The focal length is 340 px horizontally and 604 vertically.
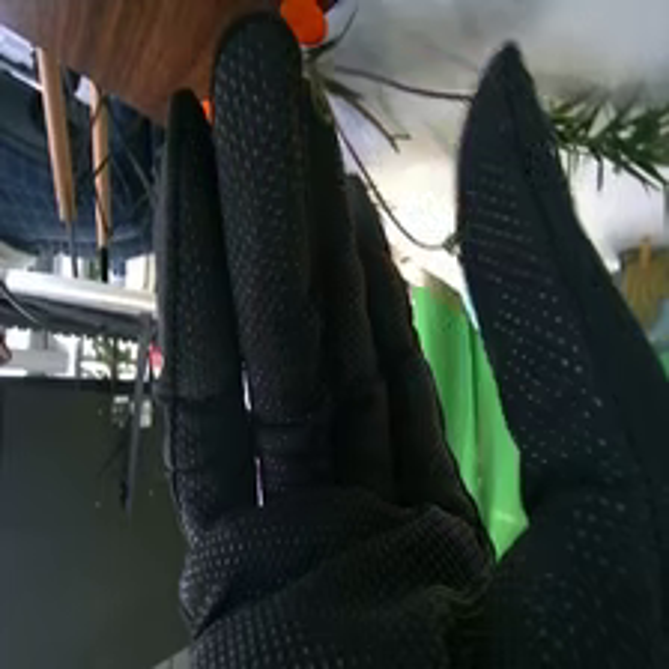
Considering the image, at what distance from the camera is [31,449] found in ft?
1.975

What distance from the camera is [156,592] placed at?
74.0cm

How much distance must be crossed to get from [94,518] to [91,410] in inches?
4.69

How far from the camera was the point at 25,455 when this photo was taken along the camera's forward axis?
0.596 meters

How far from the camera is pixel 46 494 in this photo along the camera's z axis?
612mm

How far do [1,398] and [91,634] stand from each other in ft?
0.960

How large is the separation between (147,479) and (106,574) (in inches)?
4.83

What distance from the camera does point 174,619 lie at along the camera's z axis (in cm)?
76.8

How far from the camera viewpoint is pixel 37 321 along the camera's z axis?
0.653 m

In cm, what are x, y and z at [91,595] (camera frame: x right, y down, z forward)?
(-47.9, 28.8, 64.9)

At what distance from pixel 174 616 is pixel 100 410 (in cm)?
31.2

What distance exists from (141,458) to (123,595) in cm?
15.7

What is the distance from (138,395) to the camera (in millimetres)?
682

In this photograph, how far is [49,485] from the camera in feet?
2.020

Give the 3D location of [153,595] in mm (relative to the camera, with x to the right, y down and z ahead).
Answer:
(-403, 326, 734)

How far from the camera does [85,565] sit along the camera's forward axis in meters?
0.644

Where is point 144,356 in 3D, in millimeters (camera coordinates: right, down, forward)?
(-385, 28, 670)
